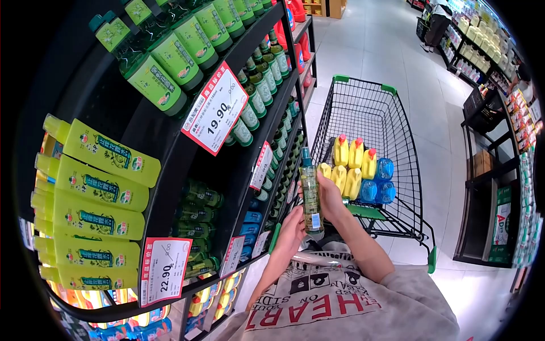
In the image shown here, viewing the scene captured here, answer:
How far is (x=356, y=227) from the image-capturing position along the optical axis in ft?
1.21

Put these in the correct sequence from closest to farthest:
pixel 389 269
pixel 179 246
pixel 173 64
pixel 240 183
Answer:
pixel 173 64
pixel 179 246
pixel 389 269
pixel 240 183

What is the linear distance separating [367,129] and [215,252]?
3.388 feet

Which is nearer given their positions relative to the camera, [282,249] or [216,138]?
[216,138]

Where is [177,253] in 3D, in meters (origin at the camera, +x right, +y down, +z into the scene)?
(-0.182, 0.140, 0.241)

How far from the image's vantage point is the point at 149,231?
0.18 metres

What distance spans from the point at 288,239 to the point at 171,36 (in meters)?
0.45

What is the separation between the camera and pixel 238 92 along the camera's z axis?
30.0cm

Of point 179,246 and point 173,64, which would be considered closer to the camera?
point 173,64

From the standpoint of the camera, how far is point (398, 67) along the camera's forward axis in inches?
66.67

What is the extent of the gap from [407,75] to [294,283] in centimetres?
263.1

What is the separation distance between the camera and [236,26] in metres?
0.26

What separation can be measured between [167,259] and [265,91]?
1.667ft

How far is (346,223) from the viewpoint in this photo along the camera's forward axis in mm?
378

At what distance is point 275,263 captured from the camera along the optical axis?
1.208ft

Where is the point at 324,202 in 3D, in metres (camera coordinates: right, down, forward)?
(0.104, 0.072, 0.416)

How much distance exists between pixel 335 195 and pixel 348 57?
2329 mm

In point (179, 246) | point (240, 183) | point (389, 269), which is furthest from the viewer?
point (240, 183)

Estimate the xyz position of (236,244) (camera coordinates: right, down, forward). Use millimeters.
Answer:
(-138, 216, 482)

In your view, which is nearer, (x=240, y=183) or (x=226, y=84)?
(x=226, y=84)

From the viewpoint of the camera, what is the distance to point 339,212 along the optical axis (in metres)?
0.38

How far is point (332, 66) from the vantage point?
1.87m

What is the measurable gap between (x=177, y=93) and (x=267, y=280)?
42.3 centimetres
